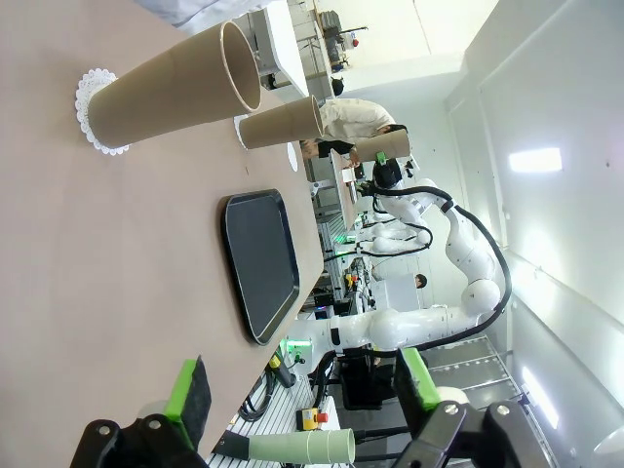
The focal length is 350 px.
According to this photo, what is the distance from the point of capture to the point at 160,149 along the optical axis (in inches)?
15.97

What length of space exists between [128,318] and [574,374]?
11.514ft

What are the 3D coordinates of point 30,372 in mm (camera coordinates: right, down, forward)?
(-199, 95, 187)

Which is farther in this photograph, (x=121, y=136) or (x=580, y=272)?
(x=580, y=272)

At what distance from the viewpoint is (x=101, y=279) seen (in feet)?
0.936

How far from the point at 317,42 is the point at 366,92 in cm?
81.8

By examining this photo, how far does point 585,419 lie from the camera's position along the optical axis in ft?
6.929

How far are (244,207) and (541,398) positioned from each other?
12.660 ft

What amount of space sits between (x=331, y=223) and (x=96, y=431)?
343.5cm

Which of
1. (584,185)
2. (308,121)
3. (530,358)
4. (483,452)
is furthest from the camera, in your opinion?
(530,358)

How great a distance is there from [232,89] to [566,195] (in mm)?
3068

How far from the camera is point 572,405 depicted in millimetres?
2349

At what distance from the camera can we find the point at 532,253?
306.7cm

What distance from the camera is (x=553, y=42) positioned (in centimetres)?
192.4

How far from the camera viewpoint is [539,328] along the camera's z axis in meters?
2.998

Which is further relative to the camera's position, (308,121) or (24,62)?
(308,121)

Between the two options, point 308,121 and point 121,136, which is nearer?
point 121,136

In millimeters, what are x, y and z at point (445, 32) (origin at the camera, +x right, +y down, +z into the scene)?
(1975, -2957, 4131)

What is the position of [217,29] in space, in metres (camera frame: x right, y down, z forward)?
(-0.069, -0.167, 0.239)

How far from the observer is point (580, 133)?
6.541 ft

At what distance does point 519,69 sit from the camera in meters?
2.544

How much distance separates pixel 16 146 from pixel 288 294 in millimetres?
690

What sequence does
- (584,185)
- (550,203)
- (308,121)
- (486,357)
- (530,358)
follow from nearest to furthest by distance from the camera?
(308,121)
(584,185)
(550,203)
(530,358)
(486,357)
